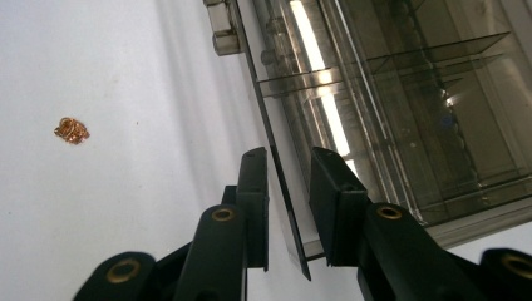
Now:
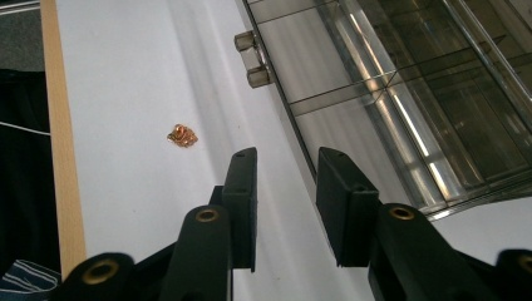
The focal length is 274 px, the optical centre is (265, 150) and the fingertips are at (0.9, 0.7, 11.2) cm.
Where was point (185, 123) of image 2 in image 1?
[75, 116]
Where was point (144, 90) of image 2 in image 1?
[31, 75]
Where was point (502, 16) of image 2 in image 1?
[453, 15]
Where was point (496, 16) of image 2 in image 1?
[448, 15]
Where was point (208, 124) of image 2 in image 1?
[105, 118]
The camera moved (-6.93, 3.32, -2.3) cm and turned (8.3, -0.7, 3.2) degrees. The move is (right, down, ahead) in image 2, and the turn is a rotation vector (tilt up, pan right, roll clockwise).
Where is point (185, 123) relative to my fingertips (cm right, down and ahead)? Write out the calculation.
In image 1: (75, 116)
Lens distortion: small
With the camera's turn undone = (75, 116) rotated by (-8.3, 0.7, -3.2) degrees = (80, 166)
Disparity in x = 80 − 185 = -105 px
Pixels from centre = 80 − 265 = -185 px
Depth = (focal length × move right − pixels from centre × move ahead) ÷ disparity = (274 × (-6.93) − (-185) × (-2.3)) ÷ (-105) = (-1898.82 − 425.5) ÷ (-105) = -2324.32 ÷ (-105) = 22.1 cm
Right of the camera = (x − centre x) × depth ÷ focal length = (185 − 265) × 22.1 ÷ 274 = -6.5 cm
Down from the camera = (y − centre y) × depth ÷ focal length = (123 − 150) × 22.1 ÷ 274 = -2.2 cm
Offset = (right, down, depth) − fingertips = (-6.5, -2.2, 22.1) − (0.9, 0.7, 11.2) = (-7.4, -2.9, 10.9) cm
If I closed now, would that point be between the fingertips? no
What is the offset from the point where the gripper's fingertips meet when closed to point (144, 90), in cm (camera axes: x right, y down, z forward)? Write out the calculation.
In image 1: (31, 75)
Lens distortion: small
With the camera's turn undone = (31, 75) rotated by (-8.3, 0.7, -3.2) degrees = (40, 129)
Disparity in x = 40 − 144 = -104 px
Pixels from centre = 40 − 265 = -225 px
Depth = (focal length × move right − pixels from centre × move ahead) ÷ disparity = (274 × (-6.93) − (-225) × (-2.3)) ÷ (-104) = (-1898.82 − 517.5) ÷ (-104) = -2416.32 ÷ (-104) = 23.2 cm
Right of the camera = (x − centre x) × depth ÷ focal length = (144 − 265) × 23.2 ÷ 274 = -10.2 cm
Down from the camera = (y − centre y) × depth ÷ focal length = (90 − 150) × 23.2 ÷ 274 = -5.1 cm
Offset = (right, down, depth) − fingertips = (-10.2, -5.1, 23.2) − (0.9, 0.7, 11.2) = (-11.1, -5.8, 12.0) cm
If I closed now, would that point be between the fingertips? no
